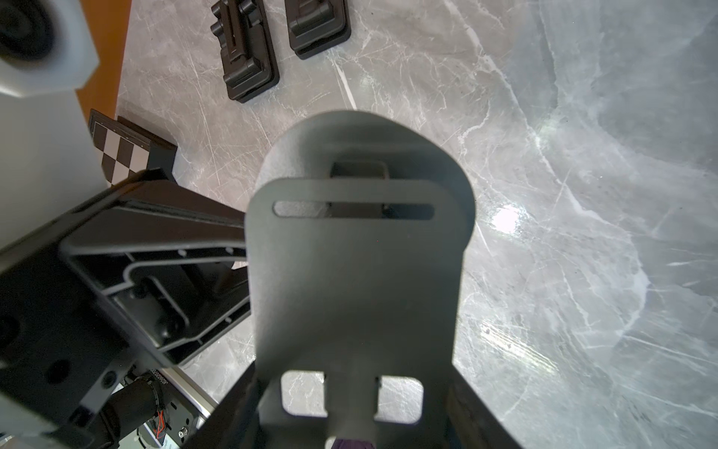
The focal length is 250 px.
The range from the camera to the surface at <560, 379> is 226 millimeters.
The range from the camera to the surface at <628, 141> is 203 millimeters.
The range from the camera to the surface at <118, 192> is 106 millimeters.
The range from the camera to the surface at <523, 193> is 230 millimeters.
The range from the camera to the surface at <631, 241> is 205 millimeters.
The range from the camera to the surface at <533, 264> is 230 millimeters.
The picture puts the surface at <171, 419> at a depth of 412 millimeters.
